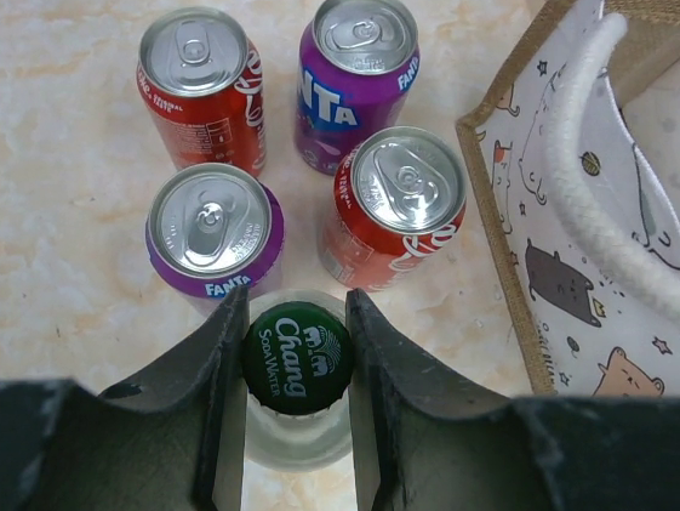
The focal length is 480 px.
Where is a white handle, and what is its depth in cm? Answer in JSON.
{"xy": [609, 245], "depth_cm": 11.2}
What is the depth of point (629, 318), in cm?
22.4
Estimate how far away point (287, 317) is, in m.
0.117
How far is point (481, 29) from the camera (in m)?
0.385
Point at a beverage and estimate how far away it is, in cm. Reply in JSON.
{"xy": [360, 39], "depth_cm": 24.0}
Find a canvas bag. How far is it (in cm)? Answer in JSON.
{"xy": [576, 208], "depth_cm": 11.7}
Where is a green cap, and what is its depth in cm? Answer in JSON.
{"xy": [298, 353], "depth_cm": 9.3}
